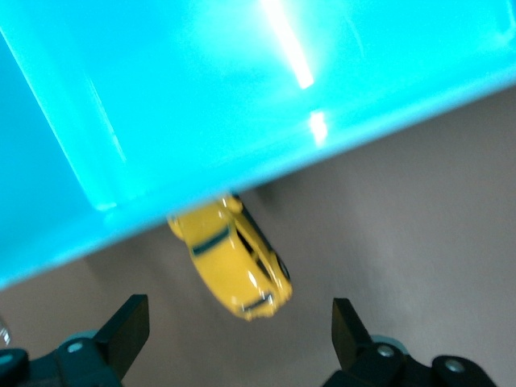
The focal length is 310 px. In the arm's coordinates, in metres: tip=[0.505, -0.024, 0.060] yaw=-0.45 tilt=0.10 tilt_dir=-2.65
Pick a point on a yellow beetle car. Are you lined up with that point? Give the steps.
Yellow beetle car: at (234, 257)
Spot straight below the gripper: (247, 286)
Error right in the image ≈ -0.007 m
Error up in the image ≈ 0.019 m
Image right, in the arm's axes = (cos(yaw), sin(yaw)) = (cos(-0.45), sin(-0.45)) = (0.900, -0.435)
Image up, in the arm's axes = (-sin(yaw), cos(yaw)) = (0.435, 0.900)
Move = error right × image right + error up × image up = -0.007 × (0.900, -0.435) + 0.019 × (0.435, 0.900) = (0.002, 0.020) m
New position = tip + move = (0.505, -0.024) + (0.002, 0.020) = (0.507, -0.004) m
Distance to move = √(0.002² + 0.020²) = 0.02010 m
Lined up (within 0.02 m)? 0.02010 ≥ 0.02, so no
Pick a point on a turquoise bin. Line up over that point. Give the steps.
Turquoise bin: at (143, 109)
Spot straight below the gripper: (247, 286)
Error right in the image ≈ -0.071 m
Error up in the image ≈ 0.113 m
Image right, in the arm's axes = (cos(yaw), sin(yaw)) = (cos(-0.45), sin(-0.45)) = (0.900, -0.435)
Image up, in the arm's axes = (-sin(yaw), cos(yaw)) = (0.435, 0.900)
Move = error right × image right + error up × image up = -0.071 × (0.900, -0.435) + 0.113 × (0.435, 0.900) = (-0.015, 0.133) m
New position = tip + move = (0.505, -0.024) + (-0.015, 0.133) = (0.490, 0.109) m
Distance to move = √((-0.015)² + 0.133²) = 0.134 m
Lined up before the move (within 0.02 m)? 0.134 ≥ 0.02, so no
